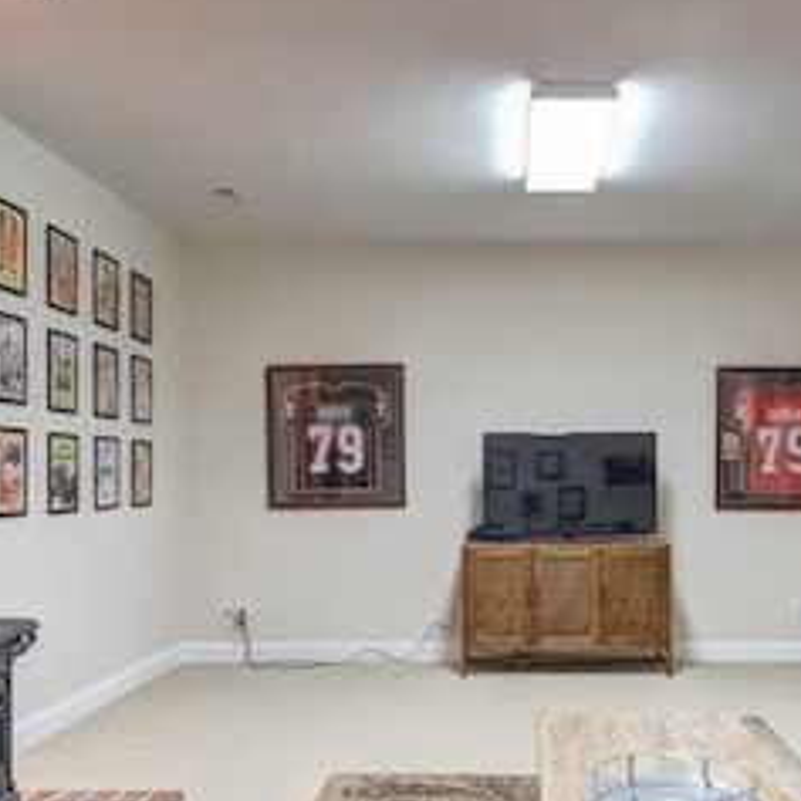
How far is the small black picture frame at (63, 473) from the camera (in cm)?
444.9
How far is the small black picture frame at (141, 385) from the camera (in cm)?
547.3
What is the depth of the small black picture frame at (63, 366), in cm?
446.1
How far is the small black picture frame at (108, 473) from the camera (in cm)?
494.5
